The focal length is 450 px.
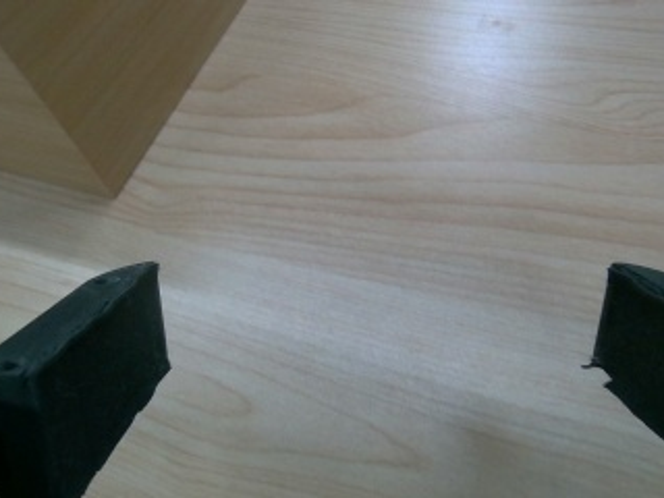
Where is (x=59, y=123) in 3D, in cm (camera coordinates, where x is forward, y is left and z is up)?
(13.7, 8.3, 3.8)

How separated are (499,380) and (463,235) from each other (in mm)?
50

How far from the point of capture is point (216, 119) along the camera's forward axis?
18.7 centimetres

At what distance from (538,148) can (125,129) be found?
156 mm

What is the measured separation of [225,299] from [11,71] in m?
0.09

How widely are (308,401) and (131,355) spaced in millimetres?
66

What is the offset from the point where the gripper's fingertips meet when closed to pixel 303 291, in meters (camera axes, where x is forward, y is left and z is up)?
(0.035, 0.020, -0.007)

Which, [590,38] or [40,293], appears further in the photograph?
[590,38]

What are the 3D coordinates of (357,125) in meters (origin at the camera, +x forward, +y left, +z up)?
(0.183, -0.011, 0.050)

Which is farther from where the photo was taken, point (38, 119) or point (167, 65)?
point (167, 65)

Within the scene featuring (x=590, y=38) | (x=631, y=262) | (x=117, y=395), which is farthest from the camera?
(x=590, y=38)

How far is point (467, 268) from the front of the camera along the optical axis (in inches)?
5.87

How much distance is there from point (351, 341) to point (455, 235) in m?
0.05

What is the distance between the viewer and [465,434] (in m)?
0.12

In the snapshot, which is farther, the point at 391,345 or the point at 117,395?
the point at 391,345

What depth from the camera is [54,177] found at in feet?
0.55

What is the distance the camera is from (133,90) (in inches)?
6.46

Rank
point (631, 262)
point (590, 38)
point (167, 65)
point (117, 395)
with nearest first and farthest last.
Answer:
point (117, 395) < point (631, 262) < point (167, 65) < point (590, 38)

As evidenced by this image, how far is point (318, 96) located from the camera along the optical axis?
192mm

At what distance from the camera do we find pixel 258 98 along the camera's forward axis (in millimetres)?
193

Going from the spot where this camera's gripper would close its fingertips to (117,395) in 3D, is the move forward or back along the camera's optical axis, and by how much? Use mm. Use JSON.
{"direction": "back", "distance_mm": 40}

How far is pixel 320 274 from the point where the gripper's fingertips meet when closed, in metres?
0.04

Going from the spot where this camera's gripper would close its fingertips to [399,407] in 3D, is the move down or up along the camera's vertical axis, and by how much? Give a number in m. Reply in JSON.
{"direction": "down", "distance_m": 0.039}

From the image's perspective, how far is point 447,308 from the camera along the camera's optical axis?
143 millimetres

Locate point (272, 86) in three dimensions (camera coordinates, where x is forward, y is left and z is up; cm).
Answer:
(19.6, 2.6, 7.1)

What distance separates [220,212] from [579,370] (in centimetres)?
12.8

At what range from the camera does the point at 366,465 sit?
121 millimetres
